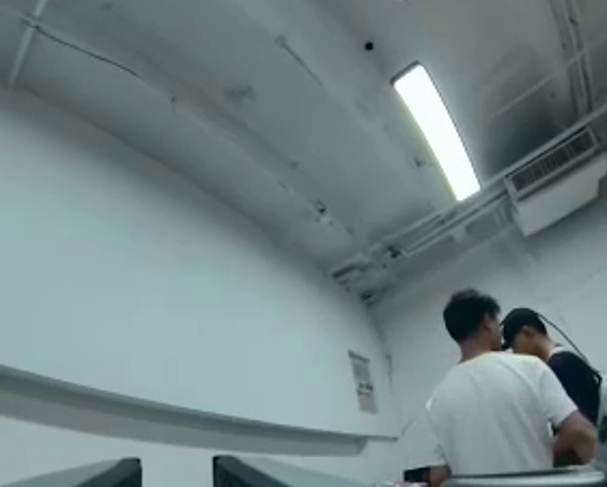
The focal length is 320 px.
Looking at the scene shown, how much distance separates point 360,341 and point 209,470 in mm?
2211

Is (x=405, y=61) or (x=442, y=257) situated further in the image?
(x=442, y=257)

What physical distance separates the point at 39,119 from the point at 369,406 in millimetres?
3309

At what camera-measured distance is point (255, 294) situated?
2179 mm

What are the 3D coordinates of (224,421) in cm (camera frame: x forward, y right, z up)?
(158.4, -37.2, -96.7)

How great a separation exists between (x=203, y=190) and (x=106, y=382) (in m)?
1.636

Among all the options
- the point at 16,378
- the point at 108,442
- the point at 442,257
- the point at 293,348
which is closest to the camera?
the point at 16,378

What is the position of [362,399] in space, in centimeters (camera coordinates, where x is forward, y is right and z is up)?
(276.4, 57.6, -131.5)

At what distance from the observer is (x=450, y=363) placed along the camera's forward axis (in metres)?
3.331

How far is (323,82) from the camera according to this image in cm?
221.7

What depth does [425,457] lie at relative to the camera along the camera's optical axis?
9.704 ft

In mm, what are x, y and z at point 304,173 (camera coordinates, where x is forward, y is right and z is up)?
(2718, 21, 561)

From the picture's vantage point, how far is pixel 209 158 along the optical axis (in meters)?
2.190

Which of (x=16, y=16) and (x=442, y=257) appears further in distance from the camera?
(x=442, y=257)

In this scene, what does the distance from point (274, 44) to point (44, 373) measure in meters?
2.166

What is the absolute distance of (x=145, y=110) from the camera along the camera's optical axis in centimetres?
180.5

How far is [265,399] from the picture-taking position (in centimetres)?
173.0

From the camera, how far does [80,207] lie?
1321 mm

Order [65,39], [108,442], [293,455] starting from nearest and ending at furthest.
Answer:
1. [108,442]
2. [65,39]
3. [293,455]

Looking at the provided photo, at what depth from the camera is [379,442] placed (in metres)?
3.036

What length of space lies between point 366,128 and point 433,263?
197.8 cm

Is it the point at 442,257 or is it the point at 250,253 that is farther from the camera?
the point at 442,257

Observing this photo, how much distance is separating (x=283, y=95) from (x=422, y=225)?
6.286 feet
